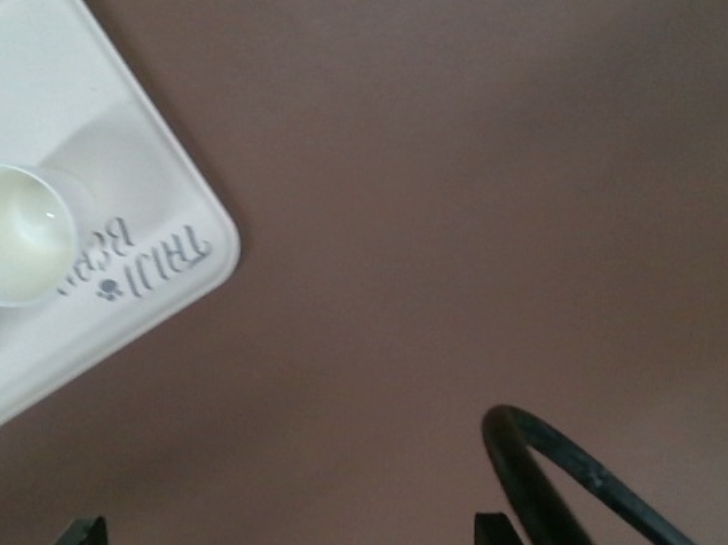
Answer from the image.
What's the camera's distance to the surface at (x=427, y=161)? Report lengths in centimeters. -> 42.1cm, roughly.
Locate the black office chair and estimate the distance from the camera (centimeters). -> No black office chair in view, so I can't say.
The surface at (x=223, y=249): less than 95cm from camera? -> Yes.
